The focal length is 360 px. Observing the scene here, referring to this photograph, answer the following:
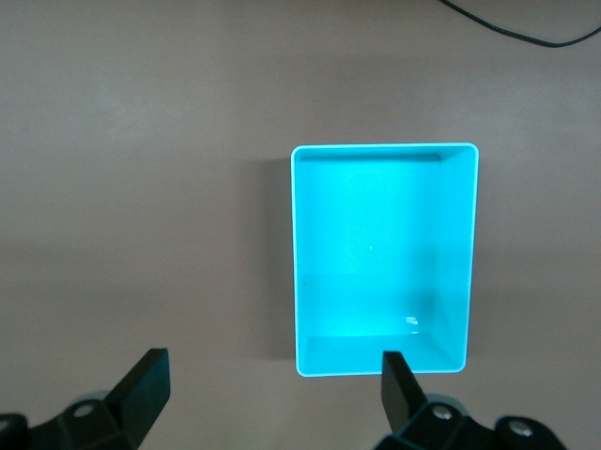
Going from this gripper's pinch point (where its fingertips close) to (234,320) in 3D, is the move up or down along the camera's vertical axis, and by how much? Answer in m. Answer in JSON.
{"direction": "down", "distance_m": 0.091}

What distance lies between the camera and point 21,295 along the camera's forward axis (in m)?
0.572

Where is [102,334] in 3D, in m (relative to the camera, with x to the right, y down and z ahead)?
(-0.324, 0.175, 0.584)

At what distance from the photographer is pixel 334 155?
0.523 meters

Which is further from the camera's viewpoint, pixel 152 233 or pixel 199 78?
pixel 152 233

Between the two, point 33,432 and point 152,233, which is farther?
point 152,233

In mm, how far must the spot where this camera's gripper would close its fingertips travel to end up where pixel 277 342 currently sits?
444

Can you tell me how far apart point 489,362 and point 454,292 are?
0.184m

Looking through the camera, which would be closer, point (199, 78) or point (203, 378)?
point (199, 78)

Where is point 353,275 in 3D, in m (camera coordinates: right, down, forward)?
(0.080, 0.077, 0.571)

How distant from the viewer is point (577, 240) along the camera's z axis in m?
0.563

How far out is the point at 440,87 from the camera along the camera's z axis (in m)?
0.527

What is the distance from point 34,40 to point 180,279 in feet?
1.319

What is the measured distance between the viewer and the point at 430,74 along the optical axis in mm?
525

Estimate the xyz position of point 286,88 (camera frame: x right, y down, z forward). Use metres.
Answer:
(-0.023, -0.201, 0.526)

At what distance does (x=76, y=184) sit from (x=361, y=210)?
1.422 feet

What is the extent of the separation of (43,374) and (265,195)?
474mm

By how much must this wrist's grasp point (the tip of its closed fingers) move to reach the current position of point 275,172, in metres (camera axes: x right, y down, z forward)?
(-0.030, -0.140, 0.381)

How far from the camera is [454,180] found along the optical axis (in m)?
0.505

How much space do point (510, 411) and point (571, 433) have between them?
0.114 m

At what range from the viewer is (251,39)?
515 millimetres

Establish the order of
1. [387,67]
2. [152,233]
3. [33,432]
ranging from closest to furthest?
[33,432] → [387,67] → [152,233]

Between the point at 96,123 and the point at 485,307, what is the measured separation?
0.663 m

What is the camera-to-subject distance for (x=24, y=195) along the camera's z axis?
0.548 meters

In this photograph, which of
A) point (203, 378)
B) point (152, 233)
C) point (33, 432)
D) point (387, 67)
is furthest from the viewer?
point (203, 378)

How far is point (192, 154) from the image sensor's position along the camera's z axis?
21.26 inches

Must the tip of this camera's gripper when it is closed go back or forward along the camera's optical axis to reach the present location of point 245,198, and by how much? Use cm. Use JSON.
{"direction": "forward", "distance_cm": 38.7}
